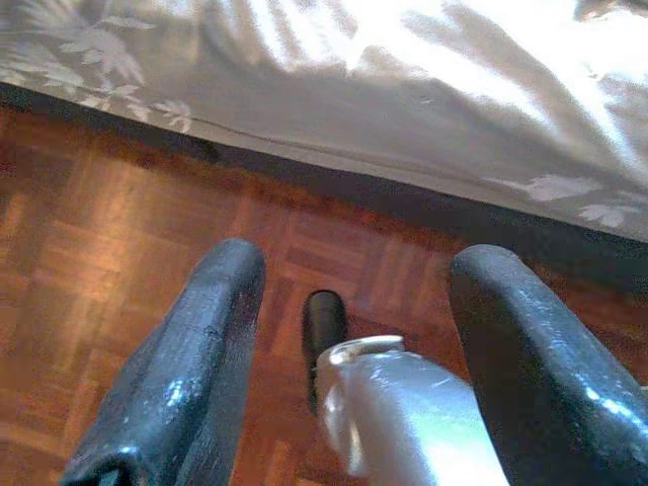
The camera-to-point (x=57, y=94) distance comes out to 44.5cm.
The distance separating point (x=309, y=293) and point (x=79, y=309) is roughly 38.0cm.
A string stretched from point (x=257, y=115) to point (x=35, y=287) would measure 55.6cm.
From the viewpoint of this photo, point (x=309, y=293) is 67.5cm away.
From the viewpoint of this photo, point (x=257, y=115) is 35.9cm away.
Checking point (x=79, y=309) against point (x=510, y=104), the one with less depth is point (x=510, y=104).
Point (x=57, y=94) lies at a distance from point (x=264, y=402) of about 51.4cm.
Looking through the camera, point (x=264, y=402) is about 66.4cm away.
